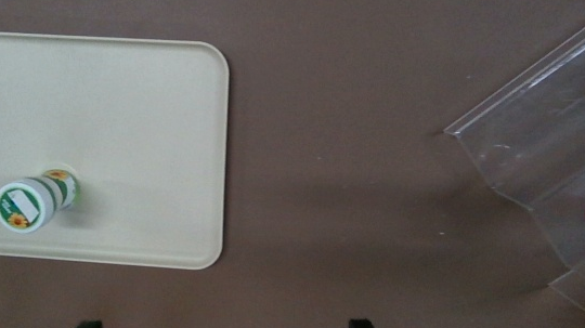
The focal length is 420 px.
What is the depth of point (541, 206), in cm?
48.7
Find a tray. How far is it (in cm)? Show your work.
Pixel: (140, 102)
Endpoints: (56, 259), (68, 36)
Size in pixels = √((68 − 56)² + (259 − 36)²) = 223 px
Real size ≈ 27.4 cm
Depth = focal length × real size / size in pixels = 420 × 27.4 / 223 = 51.6 cm
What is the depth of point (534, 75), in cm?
45.6
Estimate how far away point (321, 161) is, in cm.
48.9
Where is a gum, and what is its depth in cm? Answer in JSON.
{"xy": [34, 202], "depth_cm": 42.7}
